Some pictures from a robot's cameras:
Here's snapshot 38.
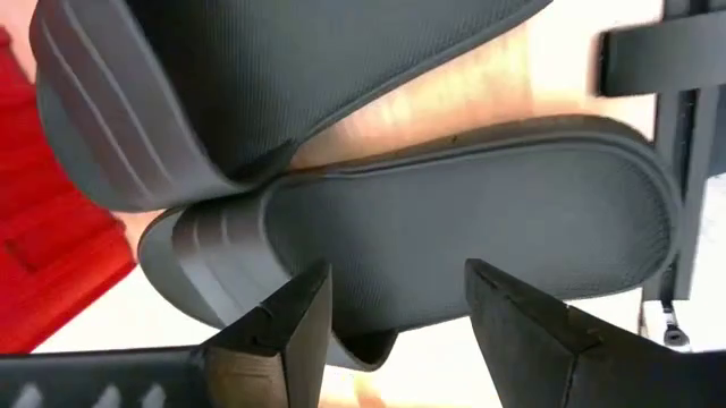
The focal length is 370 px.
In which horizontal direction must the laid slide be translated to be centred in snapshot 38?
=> left
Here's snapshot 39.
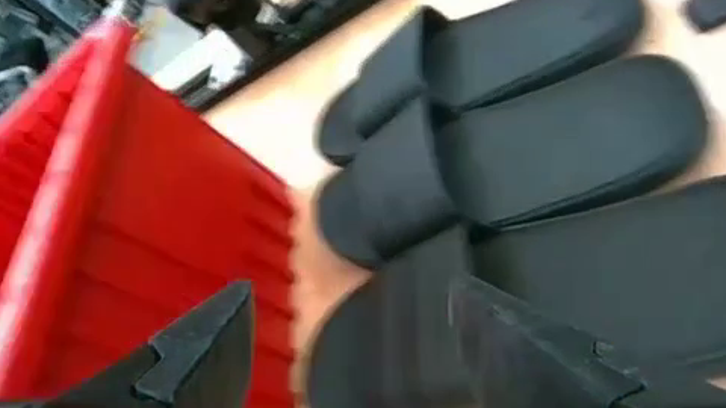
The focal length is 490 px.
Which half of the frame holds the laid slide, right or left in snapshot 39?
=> right
